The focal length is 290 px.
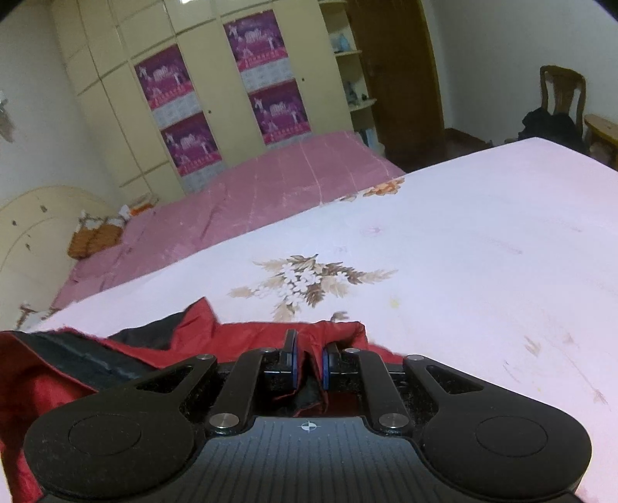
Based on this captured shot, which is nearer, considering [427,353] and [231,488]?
[231,488]

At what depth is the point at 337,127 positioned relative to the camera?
84.13 inches

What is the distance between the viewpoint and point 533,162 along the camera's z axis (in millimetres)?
429

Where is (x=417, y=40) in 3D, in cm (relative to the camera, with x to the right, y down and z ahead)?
(106.3, -223.9, 203.7)

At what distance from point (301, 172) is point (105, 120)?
5.927 feet

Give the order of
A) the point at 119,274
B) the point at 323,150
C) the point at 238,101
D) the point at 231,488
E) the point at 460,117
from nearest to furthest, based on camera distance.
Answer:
the point at 231,488
the point at 119,274
the point at 323,150
the point at 238,101
the point at 460,117

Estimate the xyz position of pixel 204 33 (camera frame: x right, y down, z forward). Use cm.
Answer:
(-77.3, -171.1, 148.6)

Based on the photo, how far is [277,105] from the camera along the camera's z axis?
6.418 ft

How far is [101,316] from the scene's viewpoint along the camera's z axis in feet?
1.452

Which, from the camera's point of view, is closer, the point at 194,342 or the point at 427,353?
the point at 427,353

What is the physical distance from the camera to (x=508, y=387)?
0.621ft

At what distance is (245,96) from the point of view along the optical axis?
1873mm

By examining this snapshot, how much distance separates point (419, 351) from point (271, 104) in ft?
7.178

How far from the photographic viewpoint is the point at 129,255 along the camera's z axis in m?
1.349

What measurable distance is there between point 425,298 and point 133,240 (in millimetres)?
1678

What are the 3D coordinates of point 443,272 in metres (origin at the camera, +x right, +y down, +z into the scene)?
(0.155, 0.006, 0.311)

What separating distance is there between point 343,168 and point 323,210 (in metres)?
0.838

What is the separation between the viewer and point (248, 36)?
61.94 inches

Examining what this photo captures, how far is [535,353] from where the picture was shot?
19.8 centimetres

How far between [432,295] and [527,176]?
35.2cm

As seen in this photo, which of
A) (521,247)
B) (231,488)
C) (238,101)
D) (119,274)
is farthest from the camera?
(238,101)

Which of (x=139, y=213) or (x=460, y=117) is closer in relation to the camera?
(x=139, y=213)

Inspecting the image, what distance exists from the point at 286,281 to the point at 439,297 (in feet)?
0.643
